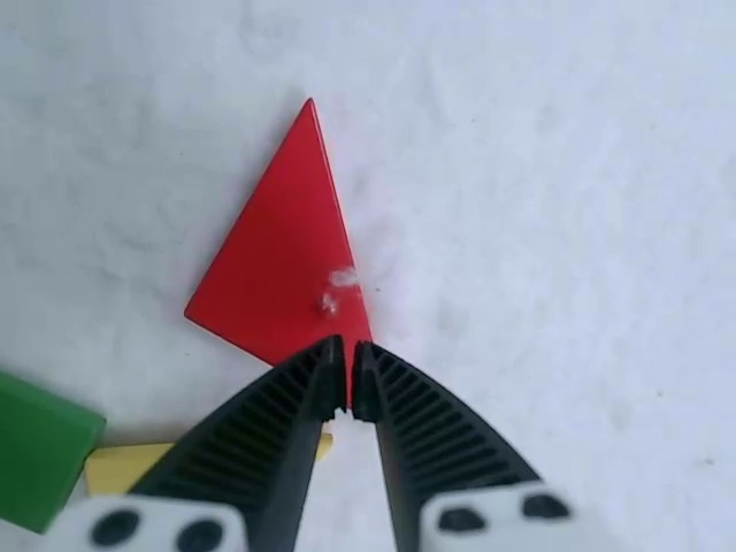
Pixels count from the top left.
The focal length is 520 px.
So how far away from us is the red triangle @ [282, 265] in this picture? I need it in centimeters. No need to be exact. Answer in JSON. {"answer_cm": 14}
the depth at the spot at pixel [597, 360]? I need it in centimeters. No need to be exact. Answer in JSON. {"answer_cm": 15}
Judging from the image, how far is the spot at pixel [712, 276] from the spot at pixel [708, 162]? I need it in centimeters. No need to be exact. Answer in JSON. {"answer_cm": 3}
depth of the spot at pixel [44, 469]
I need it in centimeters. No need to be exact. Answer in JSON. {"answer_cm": 14}
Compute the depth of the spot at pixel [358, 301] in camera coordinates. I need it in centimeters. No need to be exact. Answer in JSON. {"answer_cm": 14}
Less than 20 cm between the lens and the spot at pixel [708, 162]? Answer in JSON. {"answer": true}
